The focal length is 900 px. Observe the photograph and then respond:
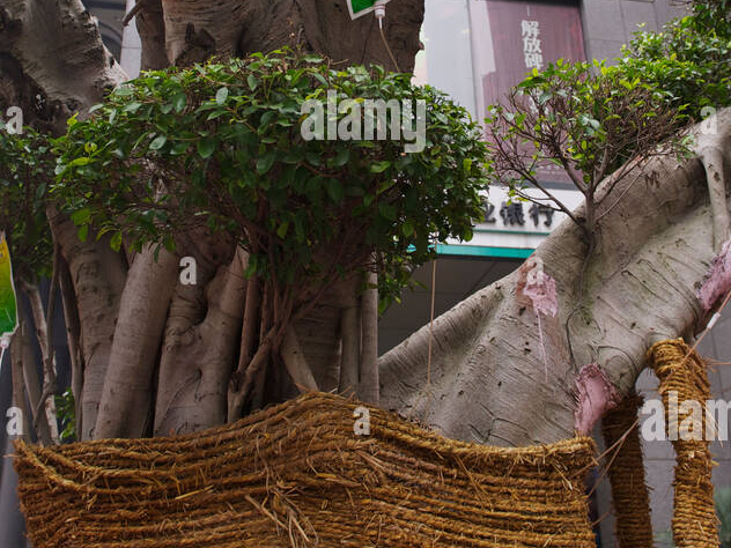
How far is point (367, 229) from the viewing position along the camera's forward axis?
364cm

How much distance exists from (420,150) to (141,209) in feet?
3.80

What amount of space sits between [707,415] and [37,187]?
128 inches

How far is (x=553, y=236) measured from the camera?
4.75 m

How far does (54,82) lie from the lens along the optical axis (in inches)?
180

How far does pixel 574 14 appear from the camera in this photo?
13742mm

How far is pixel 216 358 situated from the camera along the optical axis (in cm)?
403

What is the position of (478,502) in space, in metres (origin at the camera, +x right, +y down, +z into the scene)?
(0.43, 0.87, 3.59)

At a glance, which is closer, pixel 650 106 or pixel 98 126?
pixel 98 126

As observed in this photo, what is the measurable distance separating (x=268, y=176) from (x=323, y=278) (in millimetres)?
605

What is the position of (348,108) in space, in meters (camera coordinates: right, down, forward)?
(-0.06, -0.60, 3.19)

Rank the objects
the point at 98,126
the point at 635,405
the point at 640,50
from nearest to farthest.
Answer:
the point at 98,126
the point at 635,405
the point at 640,50

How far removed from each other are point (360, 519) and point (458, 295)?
9978 millimetres

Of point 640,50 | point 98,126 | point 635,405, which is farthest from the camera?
point 640,50

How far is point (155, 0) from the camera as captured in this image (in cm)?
464

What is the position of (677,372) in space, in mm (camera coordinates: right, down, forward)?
(1376, 427, 4061)

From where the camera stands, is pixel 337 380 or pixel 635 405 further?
pixel 635 405

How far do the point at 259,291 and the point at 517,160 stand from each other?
63.9 inches

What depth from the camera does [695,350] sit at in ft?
14.0

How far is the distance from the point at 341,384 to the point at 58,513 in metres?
1.24

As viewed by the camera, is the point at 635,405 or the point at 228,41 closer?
the point at 228,41

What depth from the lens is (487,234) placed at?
38.8ft

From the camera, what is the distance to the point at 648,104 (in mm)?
4599
